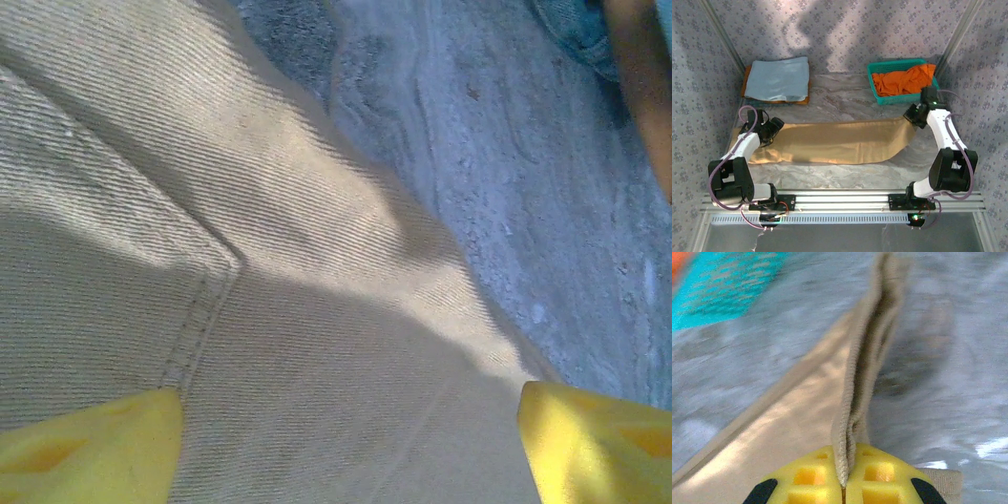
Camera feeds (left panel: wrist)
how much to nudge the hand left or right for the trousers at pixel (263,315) 29 millimeters left, roughly.
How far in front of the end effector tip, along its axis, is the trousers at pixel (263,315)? It's 50 millimeters.
